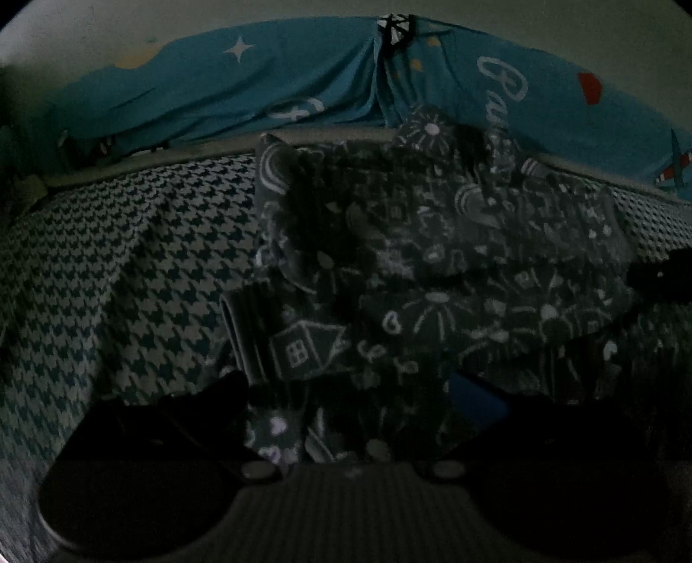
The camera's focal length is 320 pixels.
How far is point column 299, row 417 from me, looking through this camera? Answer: 0.152 meters.
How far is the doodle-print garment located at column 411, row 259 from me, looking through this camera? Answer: 0.217 meters.
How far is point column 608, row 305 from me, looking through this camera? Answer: 0.179 meters.
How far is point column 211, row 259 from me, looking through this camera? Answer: 0.255 meters.
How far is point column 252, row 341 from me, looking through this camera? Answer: 0.185 meters.
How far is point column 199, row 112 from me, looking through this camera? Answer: 0.364 meters.
